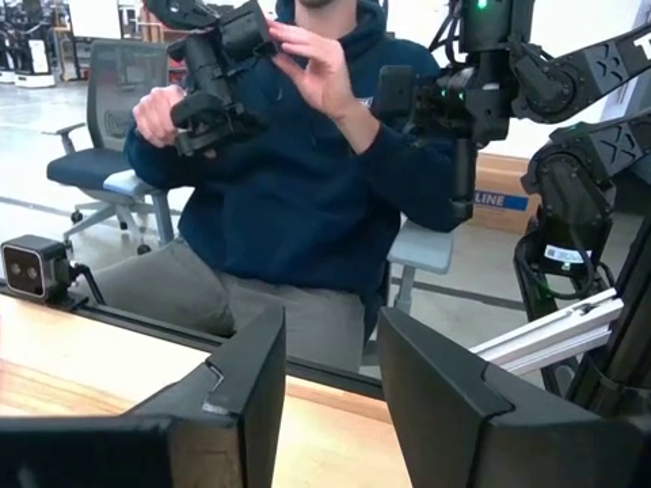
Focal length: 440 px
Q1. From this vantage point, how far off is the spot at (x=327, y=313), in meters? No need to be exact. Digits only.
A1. 0.59

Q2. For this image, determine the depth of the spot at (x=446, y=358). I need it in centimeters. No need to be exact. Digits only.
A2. 8

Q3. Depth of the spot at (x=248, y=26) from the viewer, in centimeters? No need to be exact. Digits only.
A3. 40

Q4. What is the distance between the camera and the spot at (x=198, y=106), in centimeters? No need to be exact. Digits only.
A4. 40

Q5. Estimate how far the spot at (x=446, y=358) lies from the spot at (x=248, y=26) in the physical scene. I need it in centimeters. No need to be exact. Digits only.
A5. 40

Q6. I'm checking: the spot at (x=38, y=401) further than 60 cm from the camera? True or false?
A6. False

